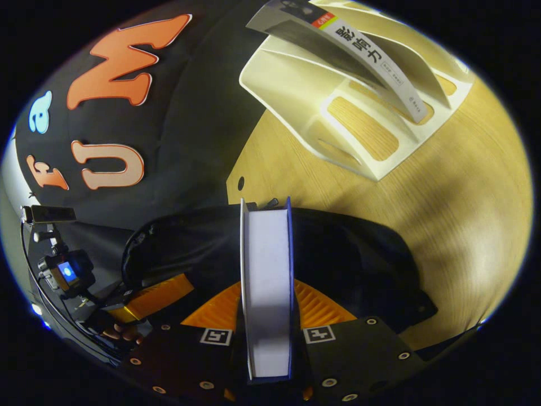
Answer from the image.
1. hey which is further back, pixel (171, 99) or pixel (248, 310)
pixel (171, 99)
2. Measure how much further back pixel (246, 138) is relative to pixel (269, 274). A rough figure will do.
509 millimeters
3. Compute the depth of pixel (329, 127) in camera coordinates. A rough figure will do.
285 millimeters
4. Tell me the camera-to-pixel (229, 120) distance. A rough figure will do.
530 millimeters
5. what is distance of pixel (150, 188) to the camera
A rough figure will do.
662 millimeters
